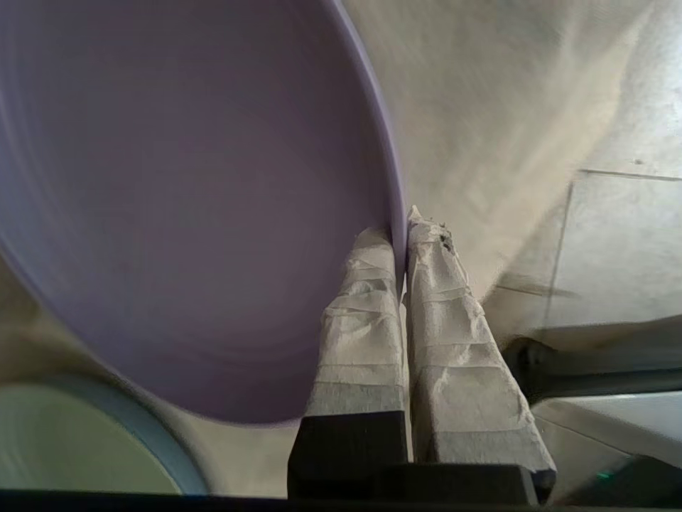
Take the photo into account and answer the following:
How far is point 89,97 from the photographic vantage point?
0.18 metres

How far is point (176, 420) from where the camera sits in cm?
28.8

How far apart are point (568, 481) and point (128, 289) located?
45.8 centimetres

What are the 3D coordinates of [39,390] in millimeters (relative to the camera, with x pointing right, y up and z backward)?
(-187, -84, -289)

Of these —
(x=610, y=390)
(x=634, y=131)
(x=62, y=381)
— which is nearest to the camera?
(x=62, y=381)

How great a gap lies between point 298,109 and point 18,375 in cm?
30.0

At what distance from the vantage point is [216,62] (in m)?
0.16

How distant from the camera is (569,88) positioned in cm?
16.2

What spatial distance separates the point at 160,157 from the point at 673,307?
64.6 cm

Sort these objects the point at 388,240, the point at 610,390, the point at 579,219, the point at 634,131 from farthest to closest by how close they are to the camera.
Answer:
1. the point at 579,219
2. the point at 634,131
3. the point at 610,390
4. the point at 388,240

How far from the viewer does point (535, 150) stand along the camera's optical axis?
0.19 m

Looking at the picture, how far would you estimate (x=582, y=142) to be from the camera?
280mm

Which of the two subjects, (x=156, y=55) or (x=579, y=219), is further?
(x=579, y=219)

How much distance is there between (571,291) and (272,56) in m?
0.60

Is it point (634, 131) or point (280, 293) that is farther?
point (634, 131)

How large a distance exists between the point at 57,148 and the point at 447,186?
6.31 inches

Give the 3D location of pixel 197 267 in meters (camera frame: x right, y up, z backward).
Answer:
(-0.061, -0.005, -0.198)

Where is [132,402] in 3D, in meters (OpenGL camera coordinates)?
(-0.130, -0.092, -0.289)

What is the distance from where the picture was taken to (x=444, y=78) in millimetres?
143

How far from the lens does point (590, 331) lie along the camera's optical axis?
2.075ft

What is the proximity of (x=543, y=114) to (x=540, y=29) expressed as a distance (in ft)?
0.11

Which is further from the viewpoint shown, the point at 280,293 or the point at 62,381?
the point at 62,381

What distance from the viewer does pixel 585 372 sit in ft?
1.38
